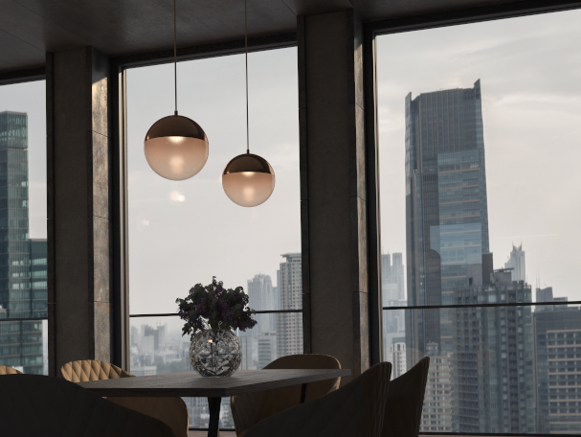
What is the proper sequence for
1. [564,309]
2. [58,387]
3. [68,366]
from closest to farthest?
[58,387]
[68,366]
[564,309]

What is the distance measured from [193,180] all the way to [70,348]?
4.83ft

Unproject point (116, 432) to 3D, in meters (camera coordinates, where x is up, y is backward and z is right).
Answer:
(-0.60, -2.35, -0.49)

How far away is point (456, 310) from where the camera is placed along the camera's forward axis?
535cm

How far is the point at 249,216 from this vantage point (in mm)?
5911

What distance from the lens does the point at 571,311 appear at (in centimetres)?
511

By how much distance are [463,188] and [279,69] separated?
1538 millimetres

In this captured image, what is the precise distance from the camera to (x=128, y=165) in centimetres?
628

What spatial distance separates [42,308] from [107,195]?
1.02 meters

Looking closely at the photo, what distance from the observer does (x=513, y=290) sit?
5243 mm

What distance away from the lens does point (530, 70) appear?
212 inches

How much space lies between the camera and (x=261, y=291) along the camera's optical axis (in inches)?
229

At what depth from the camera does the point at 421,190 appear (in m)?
5.53

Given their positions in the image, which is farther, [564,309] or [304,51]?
[304,51]

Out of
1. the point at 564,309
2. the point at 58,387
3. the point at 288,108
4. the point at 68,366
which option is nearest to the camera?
the point at 58,387

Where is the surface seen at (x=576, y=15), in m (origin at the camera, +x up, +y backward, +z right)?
(1.24, -5.34, 1.77)

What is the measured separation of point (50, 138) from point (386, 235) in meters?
2.52

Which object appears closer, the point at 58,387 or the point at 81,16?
the point at 58,387

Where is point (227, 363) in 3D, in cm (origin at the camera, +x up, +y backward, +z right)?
(-57, -332, -25)

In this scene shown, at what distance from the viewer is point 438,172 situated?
5503 millimetres

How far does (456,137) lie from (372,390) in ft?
10.2

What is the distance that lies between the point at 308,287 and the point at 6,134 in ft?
9.37

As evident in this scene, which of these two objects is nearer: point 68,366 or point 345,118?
point 68,366
